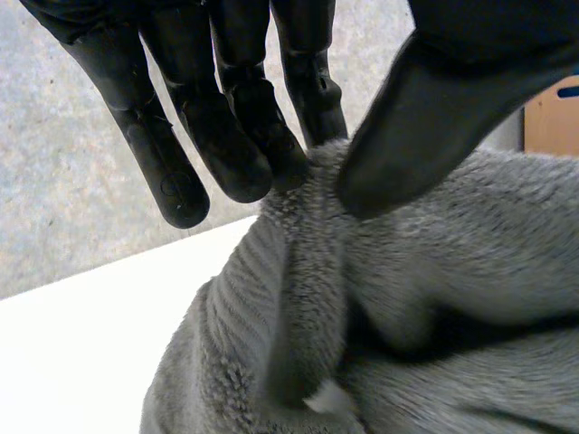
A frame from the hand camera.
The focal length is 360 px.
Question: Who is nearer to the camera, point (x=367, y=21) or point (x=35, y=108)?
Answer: The nearer one is point (x=35, y=108).

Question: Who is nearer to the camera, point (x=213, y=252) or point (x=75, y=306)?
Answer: The nearer one is point (x=75, y=306).

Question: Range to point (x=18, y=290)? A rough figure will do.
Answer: About 58 cm.

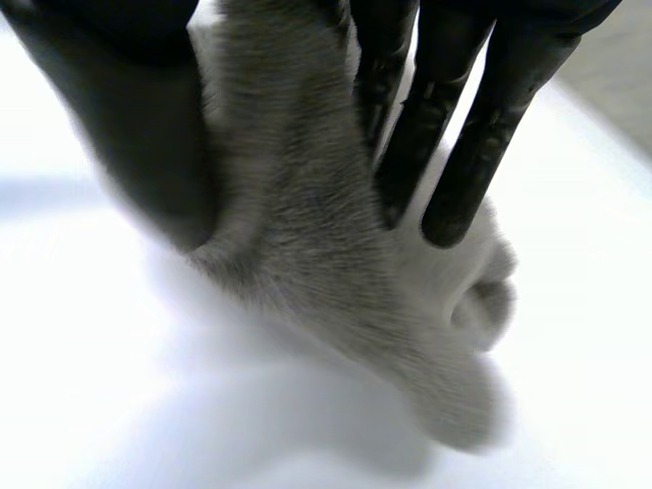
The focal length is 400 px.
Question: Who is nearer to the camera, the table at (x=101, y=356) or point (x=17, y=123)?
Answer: The nearer one is the table at (x=101, y=356).

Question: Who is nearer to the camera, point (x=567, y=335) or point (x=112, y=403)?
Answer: The nearer one is point (x=112, y=403).

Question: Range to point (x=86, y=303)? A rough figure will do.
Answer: About 31 cm.

